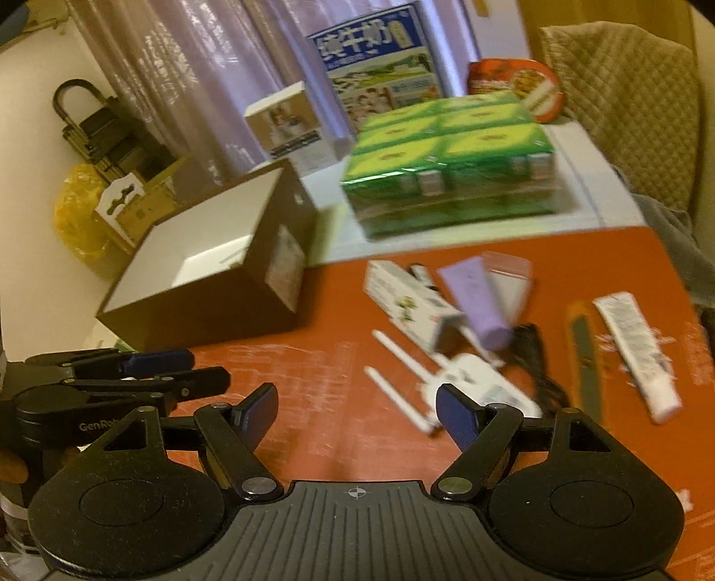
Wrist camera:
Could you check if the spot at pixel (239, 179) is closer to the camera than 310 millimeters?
no
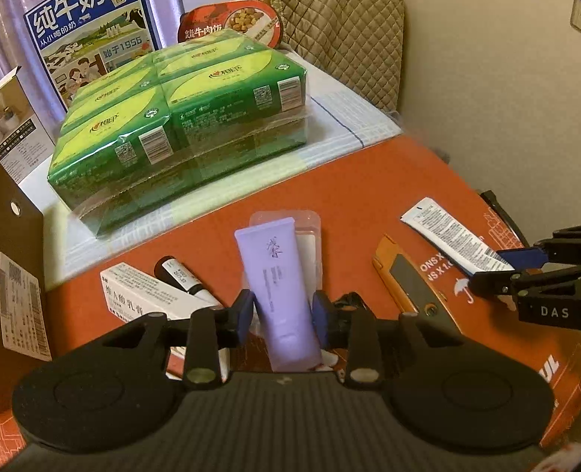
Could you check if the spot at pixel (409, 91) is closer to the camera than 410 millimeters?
no
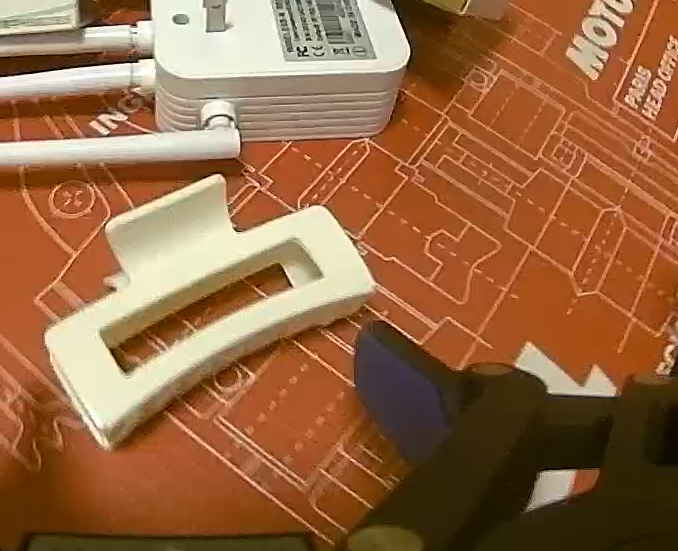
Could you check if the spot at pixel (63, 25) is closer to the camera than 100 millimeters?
no
